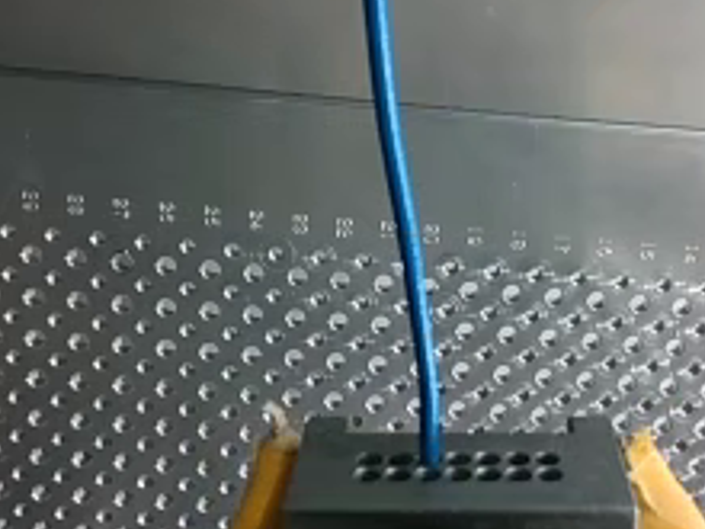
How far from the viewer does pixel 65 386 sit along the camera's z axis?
1.546ft

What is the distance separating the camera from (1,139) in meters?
0.45

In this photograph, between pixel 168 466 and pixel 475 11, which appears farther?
pixel 168 466

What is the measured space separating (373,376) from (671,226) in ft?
0.51

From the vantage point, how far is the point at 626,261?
0.43 m

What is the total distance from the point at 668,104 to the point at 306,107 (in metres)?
0.16

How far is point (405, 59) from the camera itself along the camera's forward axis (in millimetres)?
422

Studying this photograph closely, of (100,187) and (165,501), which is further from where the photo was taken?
(165,501)

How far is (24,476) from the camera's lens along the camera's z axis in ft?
1.59

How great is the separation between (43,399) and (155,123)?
144 mm

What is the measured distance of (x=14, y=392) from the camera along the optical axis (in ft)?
1.56

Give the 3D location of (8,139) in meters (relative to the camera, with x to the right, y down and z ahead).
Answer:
(-0.150, -0.054, 0.445)

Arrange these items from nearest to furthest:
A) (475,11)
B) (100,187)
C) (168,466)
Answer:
(475,11) < (100,187) < (168,466)

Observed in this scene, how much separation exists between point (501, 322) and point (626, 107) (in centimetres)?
11.1

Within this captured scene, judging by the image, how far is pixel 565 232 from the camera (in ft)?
1.42

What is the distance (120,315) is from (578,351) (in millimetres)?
215

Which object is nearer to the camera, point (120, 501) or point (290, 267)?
point (290, 267)

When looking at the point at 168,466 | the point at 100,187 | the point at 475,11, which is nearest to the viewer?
the point at 475,11

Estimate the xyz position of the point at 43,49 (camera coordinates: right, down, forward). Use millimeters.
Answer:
(-130, -90, 434)

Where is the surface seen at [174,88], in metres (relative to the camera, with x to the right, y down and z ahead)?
(-0.076, -0.076, 0.434)

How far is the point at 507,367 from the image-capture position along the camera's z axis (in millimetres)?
453

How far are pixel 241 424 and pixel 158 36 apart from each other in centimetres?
18.0

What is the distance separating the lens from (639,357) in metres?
0.45
